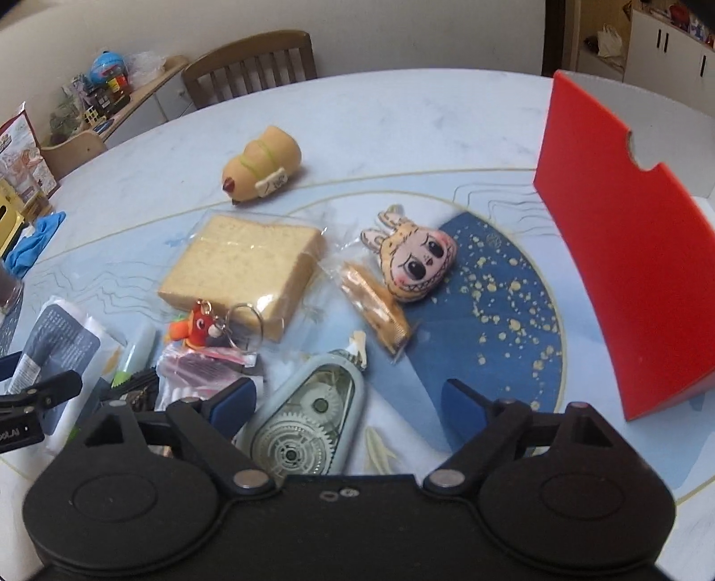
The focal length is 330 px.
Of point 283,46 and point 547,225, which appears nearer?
point 547,225

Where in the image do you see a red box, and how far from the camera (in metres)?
(626, 268), 0.140 metres

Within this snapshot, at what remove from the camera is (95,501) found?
39 mm

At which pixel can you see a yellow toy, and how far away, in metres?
[262,168], 0.260 metres

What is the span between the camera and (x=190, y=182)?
13.38 inches

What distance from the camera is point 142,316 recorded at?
241 mm

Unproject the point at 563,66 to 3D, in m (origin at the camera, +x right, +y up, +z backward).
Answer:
(1.920, 2.149, -1.939)

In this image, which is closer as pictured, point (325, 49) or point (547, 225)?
point (547, 225)

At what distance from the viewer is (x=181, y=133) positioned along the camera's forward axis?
443mm

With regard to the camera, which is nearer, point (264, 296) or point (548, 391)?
point (548, 391)

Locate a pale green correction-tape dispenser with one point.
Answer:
(309,420)

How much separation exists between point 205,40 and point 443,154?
1.11 metres

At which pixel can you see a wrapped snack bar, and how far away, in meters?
[376, 309], 0.185 meters

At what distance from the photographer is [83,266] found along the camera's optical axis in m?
0.30

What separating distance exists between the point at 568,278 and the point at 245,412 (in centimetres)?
21.5

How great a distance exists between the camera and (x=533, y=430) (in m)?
0.08

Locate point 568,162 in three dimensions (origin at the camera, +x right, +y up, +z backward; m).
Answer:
(0.156, 0.102, -0.183)

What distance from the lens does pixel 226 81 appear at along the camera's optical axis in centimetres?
92.0

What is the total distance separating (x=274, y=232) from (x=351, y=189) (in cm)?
8.7

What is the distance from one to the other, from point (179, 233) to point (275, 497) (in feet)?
0.99

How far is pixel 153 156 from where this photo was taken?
1.381 feet
